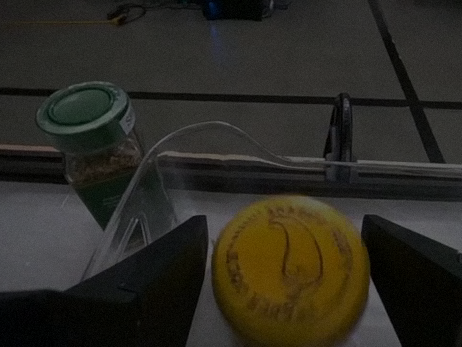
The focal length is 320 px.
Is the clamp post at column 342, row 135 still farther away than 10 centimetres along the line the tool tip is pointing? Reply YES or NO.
YES.
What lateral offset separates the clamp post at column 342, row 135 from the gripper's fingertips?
Right: 5.5 centimetres.
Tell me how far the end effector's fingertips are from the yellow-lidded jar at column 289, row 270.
2.6 centimetres.
